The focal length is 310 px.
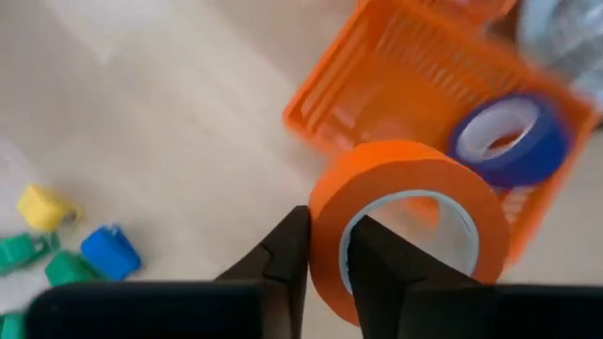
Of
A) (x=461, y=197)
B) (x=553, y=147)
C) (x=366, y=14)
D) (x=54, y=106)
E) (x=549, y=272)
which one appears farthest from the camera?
(x=54, y=106)

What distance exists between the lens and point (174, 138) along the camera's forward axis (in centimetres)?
23.5

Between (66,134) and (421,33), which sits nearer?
(421,33)

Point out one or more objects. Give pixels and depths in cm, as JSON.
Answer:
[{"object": "orange tape roll", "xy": [407, 226], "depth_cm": 22.4}]

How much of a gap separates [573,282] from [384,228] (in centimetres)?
22.6

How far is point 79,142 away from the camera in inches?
9.25

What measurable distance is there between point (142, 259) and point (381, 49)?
0.783ft

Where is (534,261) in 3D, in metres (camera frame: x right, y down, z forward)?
(0.171, 0.067, 0.220)

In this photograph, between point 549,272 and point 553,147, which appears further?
point 549,272

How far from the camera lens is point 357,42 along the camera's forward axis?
0.693 ft

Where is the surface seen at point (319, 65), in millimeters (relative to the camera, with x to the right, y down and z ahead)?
(12, -61, 180)

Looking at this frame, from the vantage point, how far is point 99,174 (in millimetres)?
232

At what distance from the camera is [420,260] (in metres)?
0.07

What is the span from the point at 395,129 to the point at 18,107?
29.6 cm

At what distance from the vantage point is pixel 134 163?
0.763 feet

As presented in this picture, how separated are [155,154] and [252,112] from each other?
0.08m

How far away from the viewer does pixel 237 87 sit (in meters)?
0.24

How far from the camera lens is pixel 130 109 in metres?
0.24
